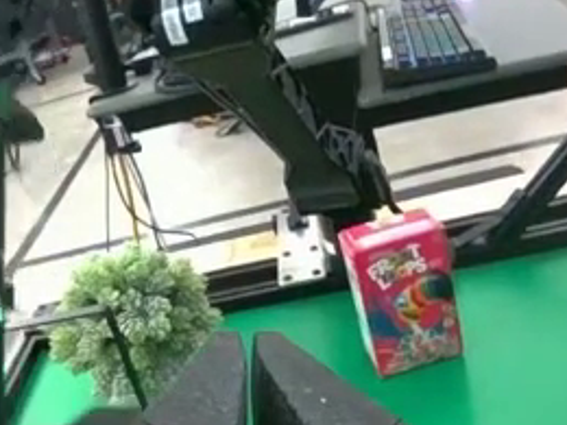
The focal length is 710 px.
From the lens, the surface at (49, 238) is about 321 cm away.
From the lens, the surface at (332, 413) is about 8 cm away.
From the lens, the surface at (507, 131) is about 316 cm away.
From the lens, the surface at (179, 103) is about 112 cm away.
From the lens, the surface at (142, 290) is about 57 cm away.
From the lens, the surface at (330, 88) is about 110 cm away.
